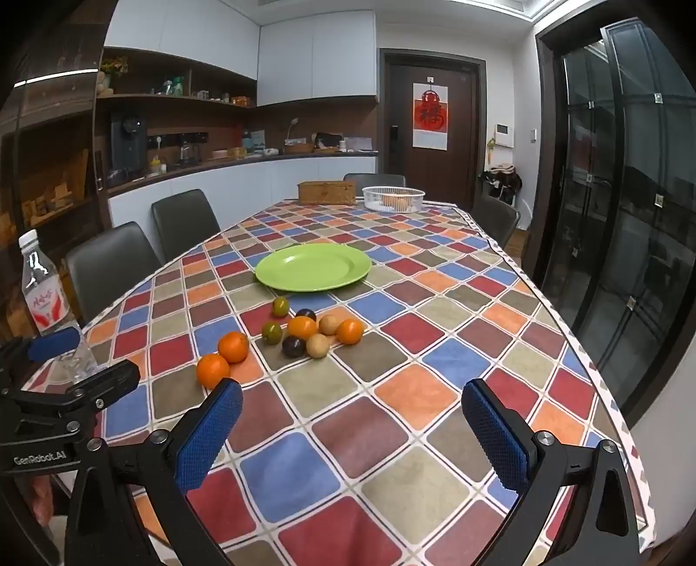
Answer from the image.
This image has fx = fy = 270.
Which is nearest the camera out of the spot at pixel (558, 272) and the spot at pixel (141, 173)?
(1) the spot at pixel (558, 272) (2) the spot at pixel (141, 173)
2
Which of the spot at pixel (445, 209) and the spot at pixel (301, 74) is at the front, depth-wise?
(1) the spot at pixel (301, 74) (2) the spot at pixel (445, 209)
2
How far does the camera sit from the spot at pixel (456, 132)?
(1) 15.8 m (2) 8.0 m (3) 4.1 m (4) 2.1 m
4
What's the z-distance of the spot at pixel (267, 175) from the camera?
(1) 2.0 m (2) 4.0 m
1
How far into the scene is the spot at pixel (478, 183), counting from the camera?
(1) 2.1 m (2) 3.6 m (3) 1.3 m (4) 0.8 m
1
Please compute the straight-line distance between the spot at pixel (558, 272) and the spot at pixel (478, 183).
(1) 0.5 m (2) 5.4 m (3) 2.5 m (4) 1.1 m
4
Find the real distance, not the image one, between the spot at pixel (301, 74) and the spot at pixel (141, 173).
(1) 0.8 m (2) 2.6 m (3) 1.5 m
3
